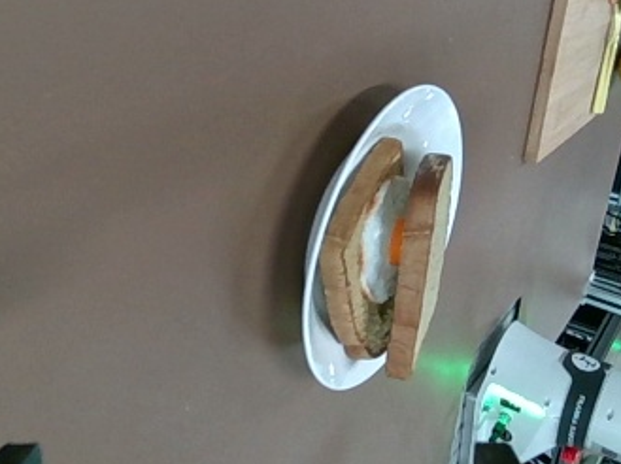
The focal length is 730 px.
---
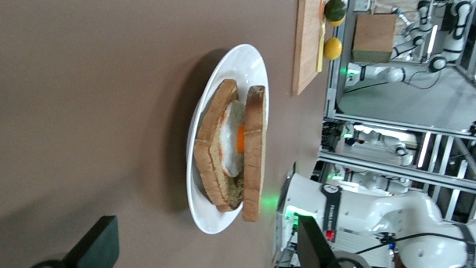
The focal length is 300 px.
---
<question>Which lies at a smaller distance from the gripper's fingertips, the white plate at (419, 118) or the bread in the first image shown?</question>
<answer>the bread</answer>
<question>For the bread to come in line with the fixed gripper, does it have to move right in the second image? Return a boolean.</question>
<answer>false</answer>
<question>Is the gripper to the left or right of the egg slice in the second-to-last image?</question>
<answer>left</answer>
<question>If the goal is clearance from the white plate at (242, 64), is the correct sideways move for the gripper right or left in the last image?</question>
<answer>left</answer>
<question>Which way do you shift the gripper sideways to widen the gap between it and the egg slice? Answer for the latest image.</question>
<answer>left</answer>
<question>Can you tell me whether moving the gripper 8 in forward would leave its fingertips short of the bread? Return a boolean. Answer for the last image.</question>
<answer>false</answer>
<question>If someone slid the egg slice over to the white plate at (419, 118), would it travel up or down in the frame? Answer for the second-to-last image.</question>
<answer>up</answer>
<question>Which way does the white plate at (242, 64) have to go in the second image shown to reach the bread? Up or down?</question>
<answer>down</answer>
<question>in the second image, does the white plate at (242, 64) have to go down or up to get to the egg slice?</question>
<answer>down</answer>
